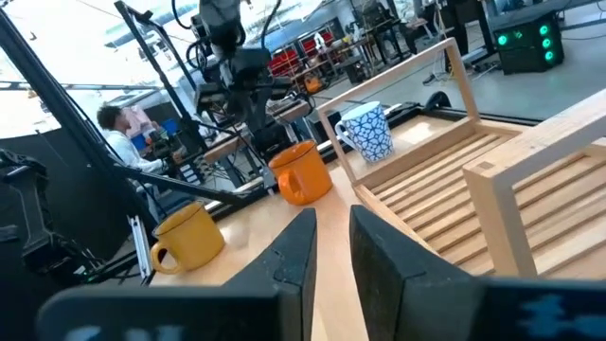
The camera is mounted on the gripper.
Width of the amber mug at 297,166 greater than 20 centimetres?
no
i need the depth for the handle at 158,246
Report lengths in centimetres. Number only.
57.8
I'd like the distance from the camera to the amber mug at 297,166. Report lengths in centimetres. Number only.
59.1
